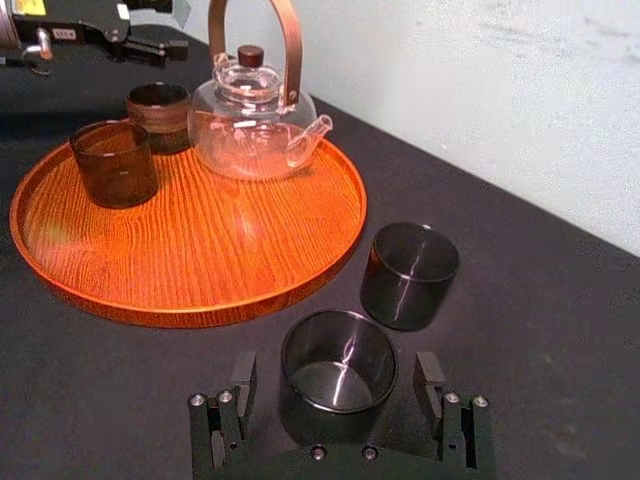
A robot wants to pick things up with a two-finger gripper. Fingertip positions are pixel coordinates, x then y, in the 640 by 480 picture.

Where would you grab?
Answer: [[66, 172], [163, 156]]

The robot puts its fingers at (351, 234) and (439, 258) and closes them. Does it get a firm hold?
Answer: No

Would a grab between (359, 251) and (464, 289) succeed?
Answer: Yes

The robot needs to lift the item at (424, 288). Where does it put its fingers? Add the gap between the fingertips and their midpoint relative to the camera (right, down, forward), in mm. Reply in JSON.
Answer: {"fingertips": [[355, 259], [462, 296]], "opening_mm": 86, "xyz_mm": [66, 24, 307]}

